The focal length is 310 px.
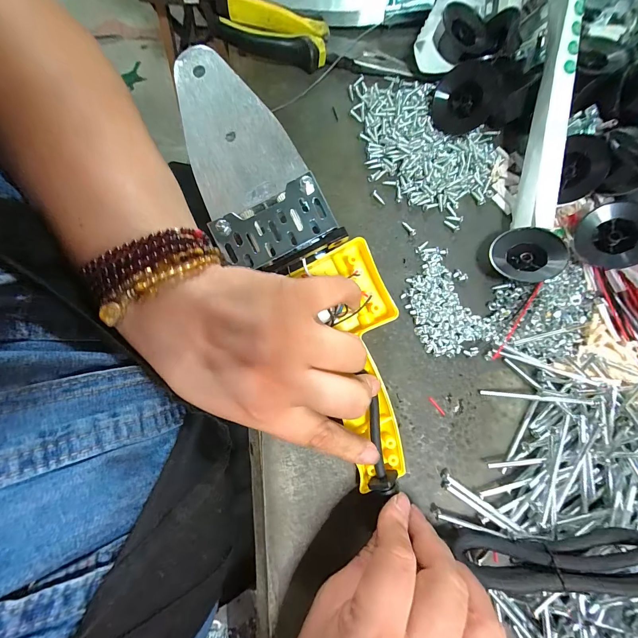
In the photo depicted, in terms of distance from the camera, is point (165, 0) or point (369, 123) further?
point (165, 0)

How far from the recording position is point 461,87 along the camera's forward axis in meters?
0.253

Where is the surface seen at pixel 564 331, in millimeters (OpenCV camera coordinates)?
(187, 10, 233)

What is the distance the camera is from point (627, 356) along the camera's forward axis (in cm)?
22.6

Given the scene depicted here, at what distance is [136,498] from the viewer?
0.421 ft

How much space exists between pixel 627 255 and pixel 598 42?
0.196 meters

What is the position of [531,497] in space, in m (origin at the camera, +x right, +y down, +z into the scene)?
(0.139, 0.116, 0.200)

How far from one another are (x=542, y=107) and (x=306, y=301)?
0.250 meters

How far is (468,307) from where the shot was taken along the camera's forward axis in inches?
9.42

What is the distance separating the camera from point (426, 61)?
0.906ft

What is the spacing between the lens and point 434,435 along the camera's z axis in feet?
0.706

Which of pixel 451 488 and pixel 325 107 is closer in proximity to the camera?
pixel 451 488

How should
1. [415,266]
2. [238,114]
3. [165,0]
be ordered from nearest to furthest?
[238,114] < [415,266] < [165,0]

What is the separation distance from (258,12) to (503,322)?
0.341 meters

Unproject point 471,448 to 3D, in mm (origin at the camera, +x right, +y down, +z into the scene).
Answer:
(107, 91, 216)

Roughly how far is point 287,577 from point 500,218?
0.315 m

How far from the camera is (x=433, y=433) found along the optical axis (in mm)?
216

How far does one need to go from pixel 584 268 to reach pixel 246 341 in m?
0.272

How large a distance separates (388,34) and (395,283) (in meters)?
0.252

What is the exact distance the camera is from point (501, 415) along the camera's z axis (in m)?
0.224

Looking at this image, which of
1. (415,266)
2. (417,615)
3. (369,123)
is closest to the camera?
(417,615)

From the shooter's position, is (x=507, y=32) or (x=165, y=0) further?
(x=165, y=0)

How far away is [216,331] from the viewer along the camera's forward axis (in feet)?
0.488
